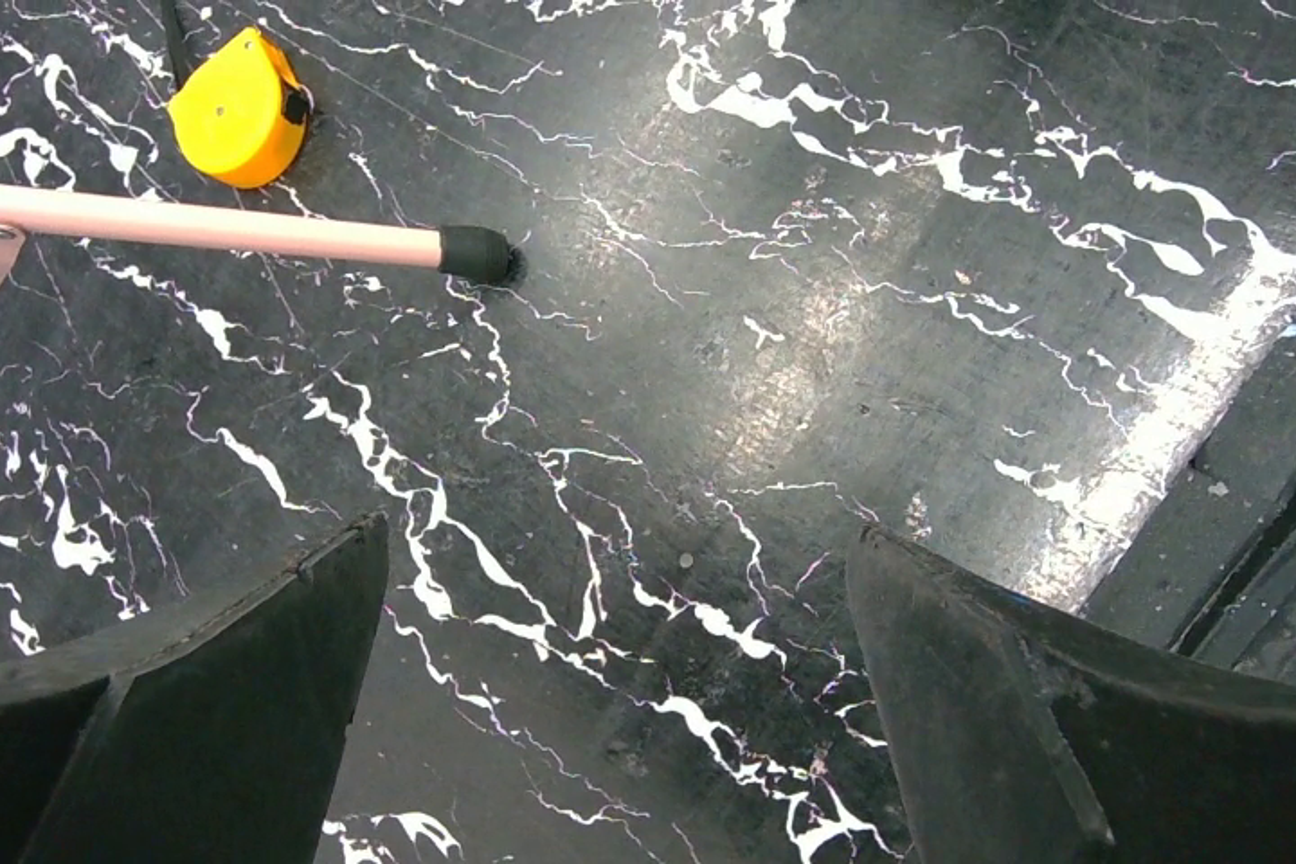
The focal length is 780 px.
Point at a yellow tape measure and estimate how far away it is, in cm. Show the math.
Location: (240, 107)
Opposite edges: (201, 65), (285, 169)
Size in pixels = sqrt((285 - 201)^2 + (169 - 65)^2) = 134 px
Actual size ≈ 5.8 cm
Depth = focal length * actual size / size in pixels = 780 * 5.8 / 134 = 33.8 cm
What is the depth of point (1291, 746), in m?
0.050
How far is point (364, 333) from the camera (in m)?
0.324
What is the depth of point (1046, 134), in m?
0.249
